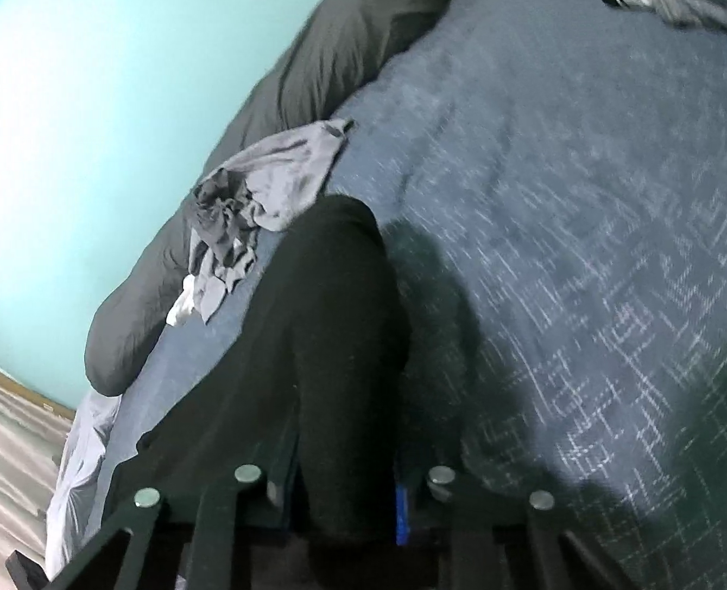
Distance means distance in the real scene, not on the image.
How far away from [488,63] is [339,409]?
394mm

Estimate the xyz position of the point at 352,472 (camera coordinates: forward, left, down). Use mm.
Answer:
(80, 3, 47)

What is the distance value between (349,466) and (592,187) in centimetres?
16.5

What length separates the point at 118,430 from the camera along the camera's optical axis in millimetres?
833

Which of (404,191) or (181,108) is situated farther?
(181,108)

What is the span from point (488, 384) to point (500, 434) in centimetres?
2.2

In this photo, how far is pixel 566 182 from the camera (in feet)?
0.485

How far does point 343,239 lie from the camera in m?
0.158

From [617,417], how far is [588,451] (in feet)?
0.050

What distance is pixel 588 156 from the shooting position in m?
0.142

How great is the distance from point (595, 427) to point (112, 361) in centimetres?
126.3

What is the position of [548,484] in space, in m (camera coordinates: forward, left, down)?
(0.090, -0.066, 0.064)

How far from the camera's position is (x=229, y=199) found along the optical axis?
66.3 cm

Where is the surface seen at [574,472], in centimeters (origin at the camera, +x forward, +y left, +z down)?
(8.5, -7.4, 5.8)

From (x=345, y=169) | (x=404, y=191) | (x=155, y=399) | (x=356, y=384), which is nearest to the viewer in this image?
(x=356, y=384)

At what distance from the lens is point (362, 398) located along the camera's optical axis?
94mm

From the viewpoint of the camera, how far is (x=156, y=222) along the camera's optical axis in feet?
3.298

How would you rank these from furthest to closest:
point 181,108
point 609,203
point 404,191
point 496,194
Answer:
point 181,108 → point 404,191 → point 496,194 → point 609,203

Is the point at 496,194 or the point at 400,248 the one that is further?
the point at 400,248

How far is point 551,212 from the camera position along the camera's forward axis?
148mm

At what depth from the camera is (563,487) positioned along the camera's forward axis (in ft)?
0.279

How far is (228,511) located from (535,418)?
10.7 cm

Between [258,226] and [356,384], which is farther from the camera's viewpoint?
[258,226]
